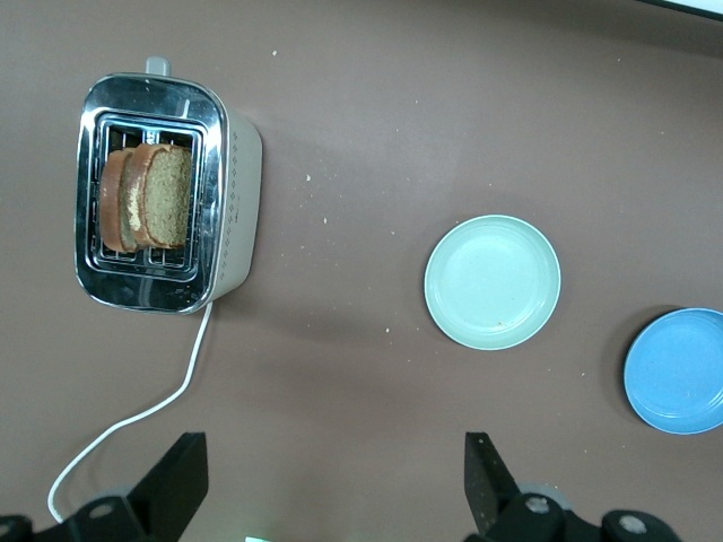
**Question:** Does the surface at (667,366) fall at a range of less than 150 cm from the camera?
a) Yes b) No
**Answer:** a) Yes

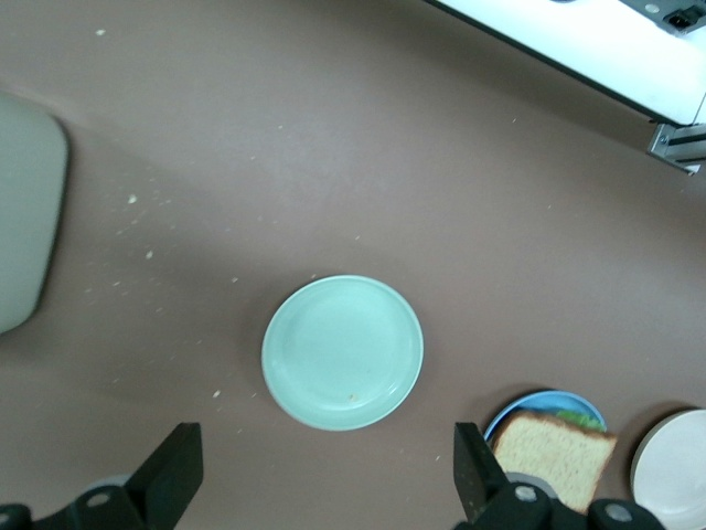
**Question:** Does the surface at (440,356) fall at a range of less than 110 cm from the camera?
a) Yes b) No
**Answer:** a) Yes

